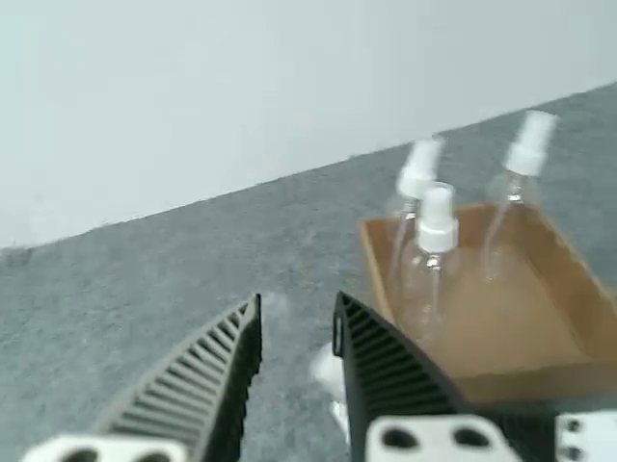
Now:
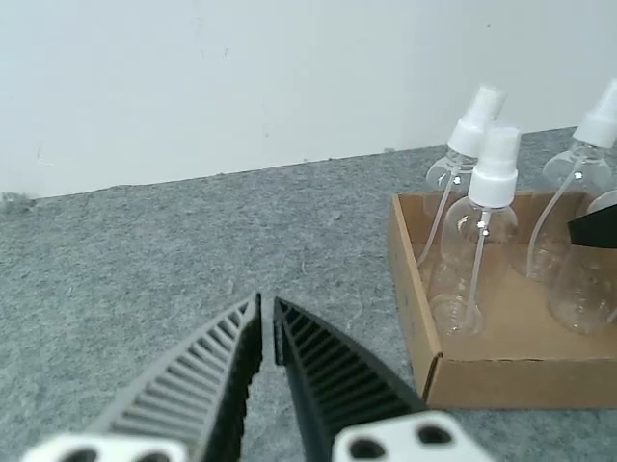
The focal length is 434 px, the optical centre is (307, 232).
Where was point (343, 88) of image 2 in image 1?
[306, 108]
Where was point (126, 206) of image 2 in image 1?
[122, 243]
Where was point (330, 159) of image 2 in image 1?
[302, 171]
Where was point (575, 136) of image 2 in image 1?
[509, 165]
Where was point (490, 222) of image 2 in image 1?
[439, 260]
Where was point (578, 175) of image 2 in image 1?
[515, 197]
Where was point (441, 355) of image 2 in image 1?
hidden
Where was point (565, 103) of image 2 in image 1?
[516, 89]
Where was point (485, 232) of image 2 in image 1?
[437, 267]
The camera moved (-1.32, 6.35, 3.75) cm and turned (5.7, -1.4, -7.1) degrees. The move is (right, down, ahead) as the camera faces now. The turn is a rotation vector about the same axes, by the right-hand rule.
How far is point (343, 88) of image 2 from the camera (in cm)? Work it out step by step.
In image 1: (306, 108)
Lens distortion: small
Without the rotation = (306, 108) rotated by (-5.7, 1.4, 7.1) degrees = (329, 155)
Parallax in y = 155 - 88 = 67 px
Pixels from centre = 155 - 232 = -77 px
Depth = (focal length · move down - pixels from centre · move ahead) / parallax = (434 · 6.35 - (-77) · 3.75) / 67 = (2755.9 - (-288.75)) / 67 = 3044.65 / 67 = 45.4 cm
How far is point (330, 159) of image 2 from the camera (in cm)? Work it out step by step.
In image 1: (302, 171)
Lens distortion: small
Without the rotation = (302, 171) rotated by (-5.7, 1.4, 7.1) degrees = (317, 215)
Parallax in y = 215 - 159 = 56 px
Pixels from centre = 215 - 232 = -17 px
Depth = (focal length · move down - pixels from centre · move ahead) / parallax = (434 · 6.35 - (-17) · 3.75) / 56 = (2755.9 - (-63.75)) / 56 = 2819.65 / 56 = 50.4 cm
